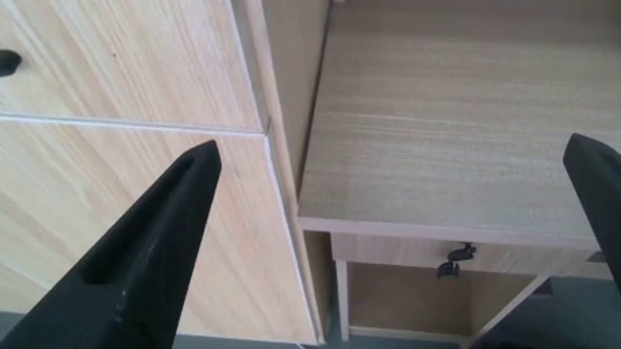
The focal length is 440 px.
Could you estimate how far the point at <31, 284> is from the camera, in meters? 0.814
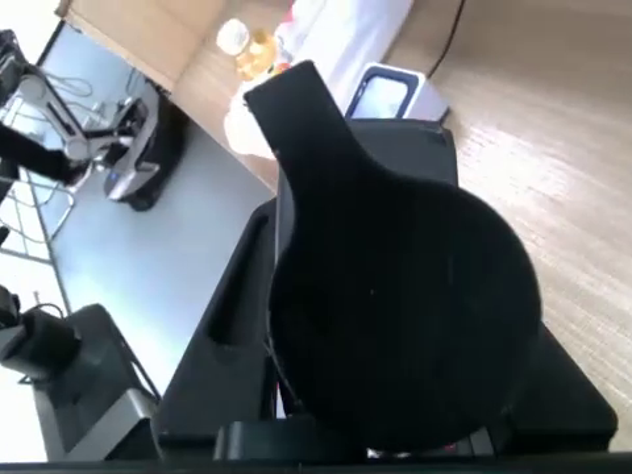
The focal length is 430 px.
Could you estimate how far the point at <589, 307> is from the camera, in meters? 0.358
